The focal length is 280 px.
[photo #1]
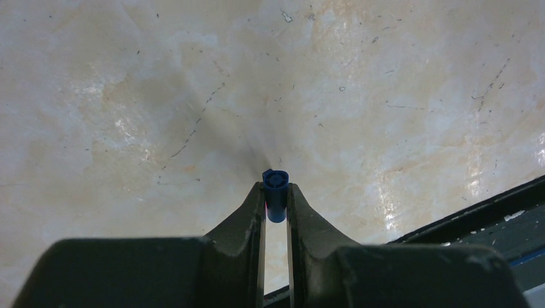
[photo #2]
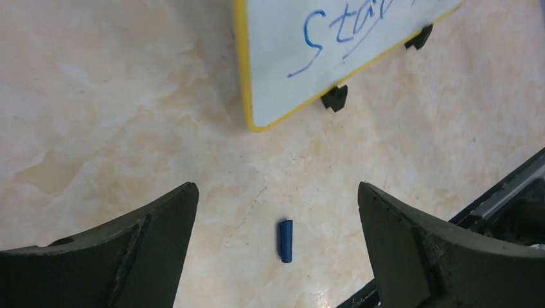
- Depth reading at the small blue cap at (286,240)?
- 0.274 meters
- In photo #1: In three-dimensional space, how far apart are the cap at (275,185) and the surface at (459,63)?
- 0.125 meters
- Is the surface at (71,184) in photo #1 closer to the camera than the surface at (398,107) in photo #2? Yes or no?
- yes
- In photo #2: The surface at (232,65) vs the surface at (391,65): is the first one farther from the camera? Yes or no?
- no
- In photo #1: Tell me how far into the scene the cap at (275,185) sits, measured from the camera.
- 0.130 meters
